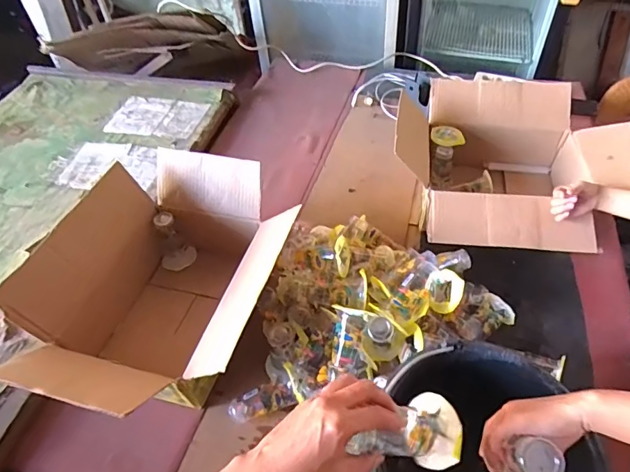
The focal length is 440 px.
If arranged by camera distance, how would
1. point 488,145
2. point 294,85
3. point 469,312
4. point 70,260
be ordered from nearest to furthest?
1. point 70,260
2. point 469,312
3. point 488,145
4. point 294,85

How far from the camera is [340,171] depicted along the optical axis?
1.153 meters

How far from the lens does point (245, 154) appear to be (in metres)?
1.188

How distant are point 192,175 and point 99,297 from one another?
0.284m

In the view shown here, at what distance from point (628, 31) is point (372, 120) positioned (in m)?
1.107

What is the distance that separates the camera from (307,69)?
1.505 meters

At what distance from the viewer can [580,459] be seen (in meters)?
0.506

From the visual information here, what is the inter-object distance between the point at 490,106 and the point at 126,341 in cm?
93.4

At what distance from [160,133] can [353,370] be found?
0.868m

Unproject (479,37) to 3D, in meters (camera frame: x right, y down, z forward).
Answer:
(0.611, -0.734, 1.599)

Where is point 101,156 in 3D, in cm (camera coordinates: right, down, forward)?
(-56.8, -21.2, 120.3)

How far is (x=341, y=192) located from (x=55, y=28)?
161.6cm

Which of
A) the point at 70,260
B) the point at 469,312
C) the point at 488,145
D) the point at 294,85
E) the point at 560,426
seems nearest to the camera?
the point at 560,426

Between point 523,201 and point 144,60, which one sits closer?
point 523,201

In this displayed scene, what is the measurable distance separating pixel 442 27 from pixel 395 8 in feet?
1.028

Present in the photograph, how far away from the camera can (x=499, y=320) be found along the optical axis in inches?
32.56

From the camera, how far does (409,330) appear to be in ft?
2.384

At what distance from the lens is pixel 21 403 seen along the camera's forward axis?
2.509 feet

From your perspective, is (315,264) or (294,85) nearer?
(315,264)

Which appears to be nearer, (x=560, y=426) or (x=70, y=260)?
(x=560, y=426)

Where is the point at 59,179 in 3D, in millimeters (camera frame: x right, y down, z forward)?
(-636, -141, 1133)

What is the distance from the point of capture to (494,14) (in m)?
1.632

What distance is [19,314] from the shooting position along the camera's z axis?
0.684 m
